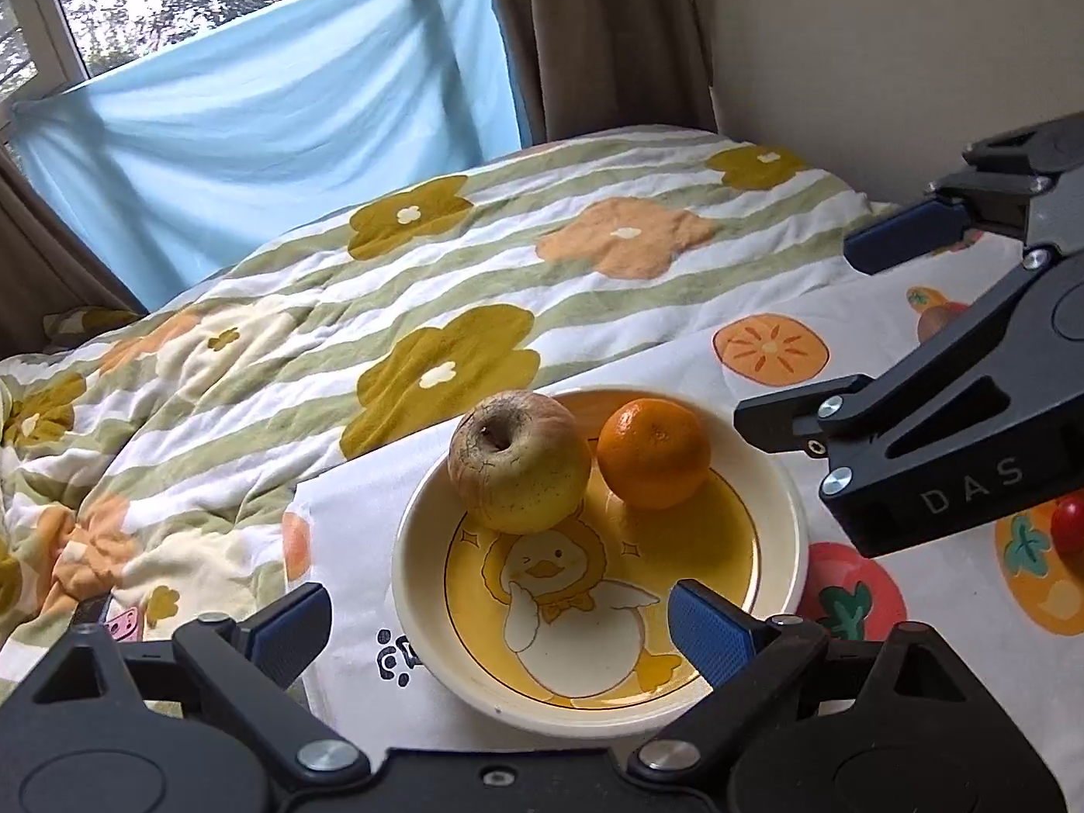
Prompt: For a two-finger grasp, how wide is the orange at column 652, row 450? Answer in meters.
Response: 0.058 m

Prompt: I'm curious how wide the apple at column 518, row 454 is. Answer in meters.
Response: 0.064 m

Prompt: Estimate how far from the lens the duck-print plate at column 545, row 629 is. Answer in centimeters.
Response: 26.8 cm

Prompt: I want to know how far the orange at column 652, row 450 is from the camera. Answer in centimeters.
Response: 27.2 cm

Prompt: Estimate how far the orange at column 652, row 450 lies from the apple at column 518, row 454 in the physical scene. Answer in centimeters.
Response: 6.5 cm

